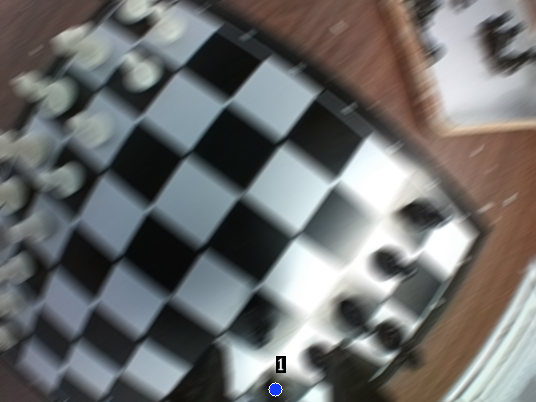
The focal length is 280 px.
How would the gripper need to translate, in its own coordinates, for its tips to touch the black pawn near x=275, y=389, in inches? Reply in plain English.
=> Estimate: 0 in to the left, 2 in down and 1 in forward.
